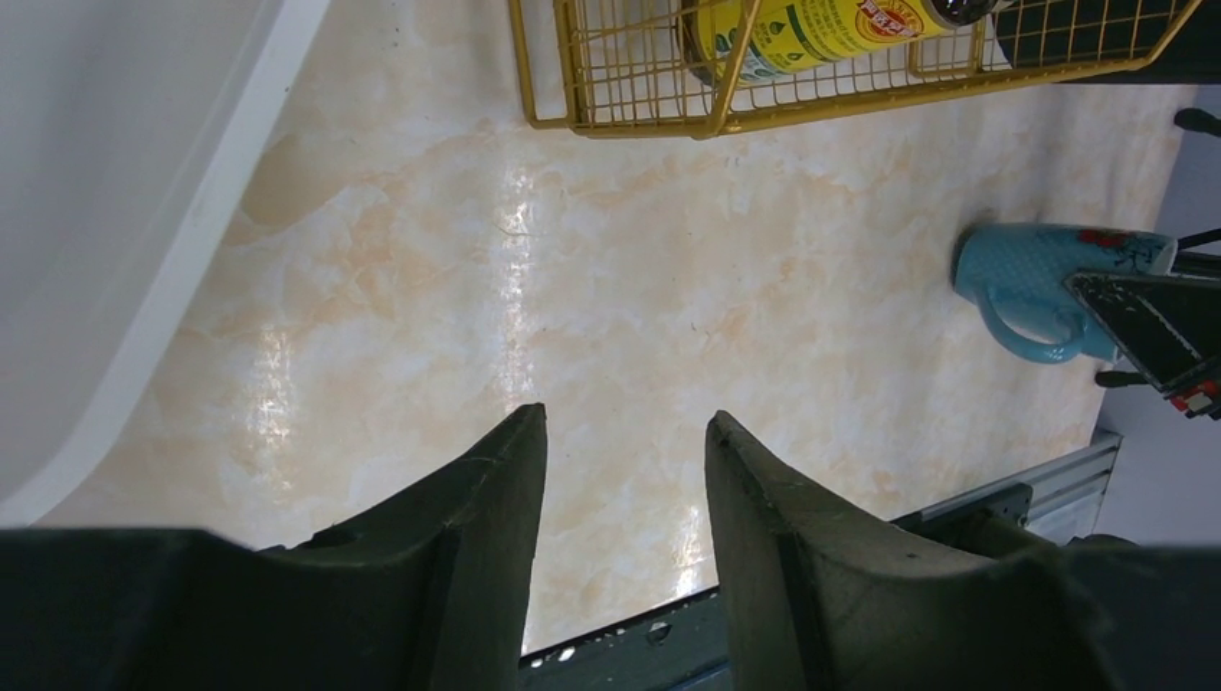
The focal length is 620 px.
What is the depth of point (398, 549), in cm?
6.8
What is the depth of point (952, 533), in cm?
54.8
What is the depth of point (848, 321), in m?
0.404
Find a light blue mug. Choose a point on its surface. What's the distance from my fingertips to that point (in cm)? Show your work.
Where the fingertips would meet: at (620, 426), depth ≈ 14.9 cm
Light blue mug: at (1015, 262), depth ≈ 41.9 cm
Ahead = object depth - fingertip depth = 41.9 - 14.9 = 27.0 cm
Right of the fingertips ≈ 26.8 cm
Down from the fingertips ≈ -7.6 cm
Distance = √(ahead² + right² + down²) = √(27.0² + 26.8² + (-7.6)²) = 38.8 cm
